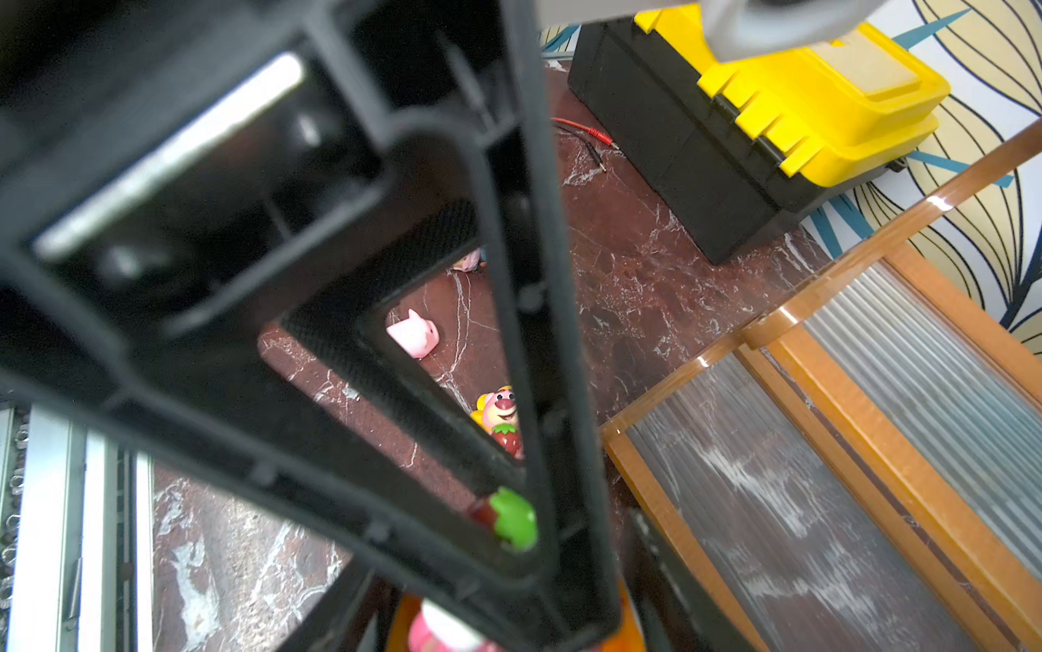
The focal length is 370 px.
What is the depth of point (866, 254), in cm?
19.1
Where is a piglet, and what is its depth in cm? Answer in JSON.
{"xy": [414, 331], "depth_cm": 29.0}
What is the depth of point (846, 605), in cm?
28.2
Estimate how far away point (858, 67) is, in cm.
30.3
